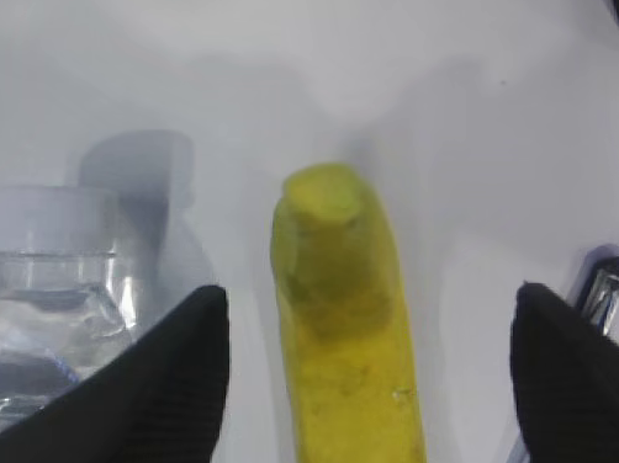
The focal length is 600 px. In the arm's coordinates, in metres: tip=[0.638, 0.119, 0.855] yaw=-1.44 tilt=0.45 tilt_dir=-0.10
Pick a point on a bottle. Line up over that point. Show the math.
Bottle: pixel (46, 326)
Going straight down, the gripper lands at: (349, 293)
Error right in the image: about -0.079 m
Error up in the image: about -0.007 m
Image right, in the arm's axes = (cos(yaw), sin(yaw)) = (cos(-1.44), sin(-1.44)) = (0.130, -0.991)
Image up, in the arm's axes = (-sin(yaw), cos(yaw)) = (0.991, 0.130)
Move = error right * image right + error up * image up = -0.079 * (0.130, -0.991) + (-0.007) * (0.991, 0.130) = (-0.017, 0.077) m
New position = tip + move = (0.638, 0.119) + (-0.017, 0.077) = (0.621, 0.196) m
Distance to move = sqrt((-0.017)^2 + 0.077^2) = 0.079 m
Lined up already (within 0.02 m)? 0.079 >= 0.02, so no
